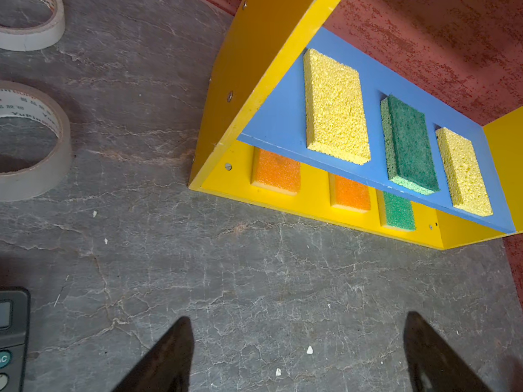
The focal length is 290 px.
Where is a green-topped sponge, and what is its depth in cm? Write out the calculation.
Position in the image: (411, 168)
Edge pixels: (397, 98), (415, 191)
Size in pixels = √((415 − 397)² + (191 − 98)²) = 95 px
Physical size ≈ 12.0 cm
Depth = focal length × physical size / size in pixels = 290 × 12.0 / 95 = 36.6 cm
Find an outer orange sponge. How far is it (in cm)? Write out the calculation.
Position in the image: (275, 172)
Edge pixels: (252, 166), (300, 178)
Size in pixels = √((300 − 252)² + (178 − 166)²) = 49 px
Physical size ≈ 7.1 cm
Depth = focal length × physical size / size in pixels = 290 × 7.1 / 49 = 42.0 cm
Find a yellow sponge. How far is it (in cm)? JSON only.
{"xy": [334, 106], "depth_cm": 31.7}
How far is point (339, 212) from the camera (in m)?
0.460
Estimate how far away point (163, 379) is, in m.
0.074
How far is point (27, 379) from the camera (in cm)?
23.0
